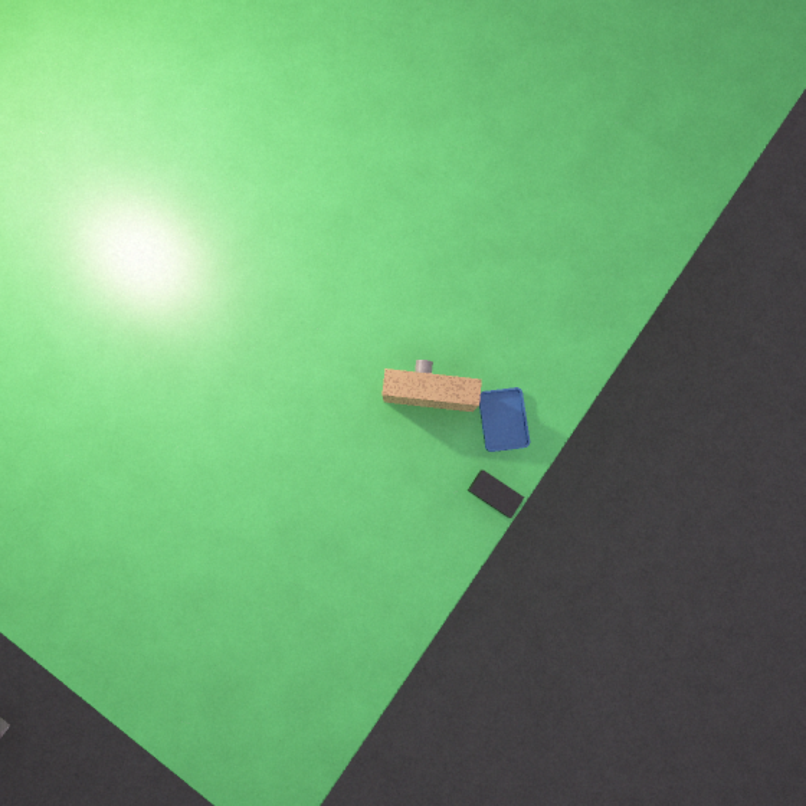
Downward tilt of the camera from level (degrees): 82
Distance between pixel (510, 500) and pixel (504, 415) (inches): 4.7
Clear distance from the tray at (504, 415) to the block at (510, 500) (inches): 1.1
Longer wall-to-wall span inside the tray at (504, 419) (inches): 3.1
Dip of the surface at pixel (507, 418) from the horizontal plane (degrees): 0
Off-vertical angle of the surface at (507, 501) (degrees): 90
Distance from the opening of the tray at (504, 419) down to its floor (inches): 0.3
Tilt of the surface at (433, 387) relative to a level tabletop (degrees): 0
